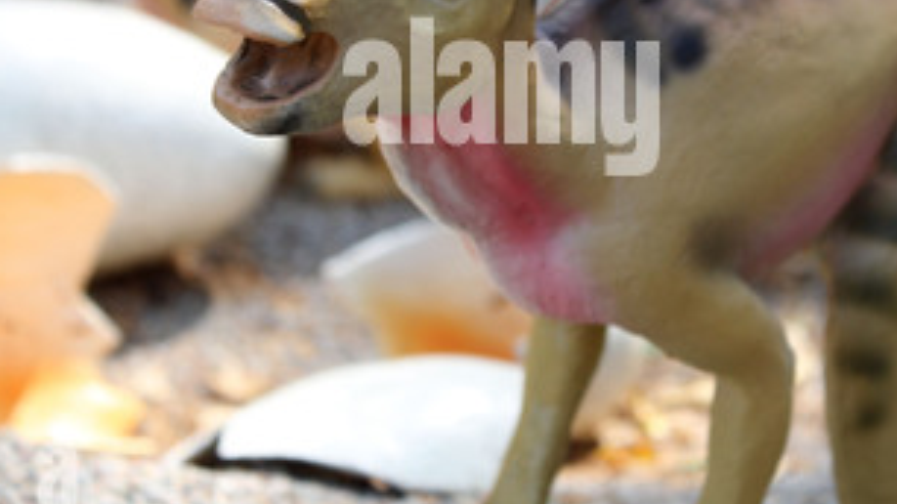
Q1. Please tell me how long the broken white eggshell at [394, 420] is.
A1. 130 millimeters

